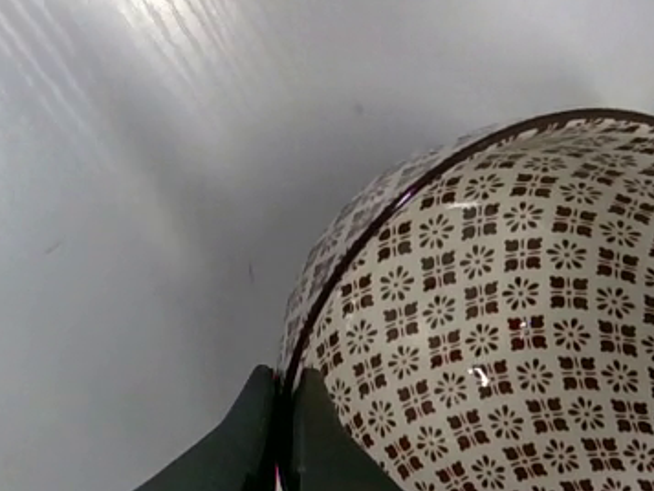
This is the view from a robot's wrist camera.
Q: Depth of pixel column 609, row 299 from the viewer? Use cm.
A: 18.4
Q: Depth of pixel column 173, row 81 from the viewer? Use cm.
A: 19.3
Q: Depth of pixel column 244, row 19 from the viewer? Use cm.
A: 19.5
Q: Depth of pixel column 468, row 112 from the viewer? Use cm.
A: 22.4
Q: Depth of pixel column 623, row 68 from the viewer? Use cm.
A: 23.8
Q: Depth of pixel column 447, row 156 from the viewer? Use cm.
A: 12.9
